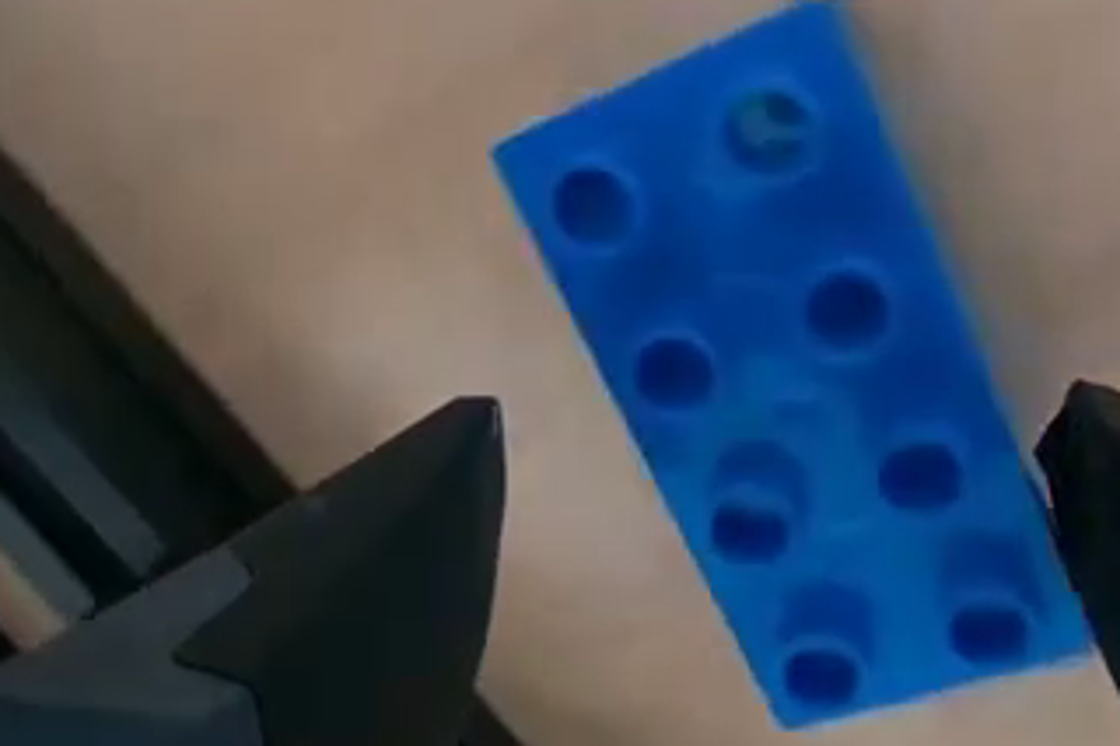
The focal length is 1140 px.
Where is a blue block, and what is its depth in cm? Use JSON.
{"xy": [712, 190], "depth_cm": 9.8}
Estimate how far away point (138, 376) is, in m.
0.128
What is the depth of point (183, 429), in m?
0.128
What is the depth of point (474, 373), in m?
0.129
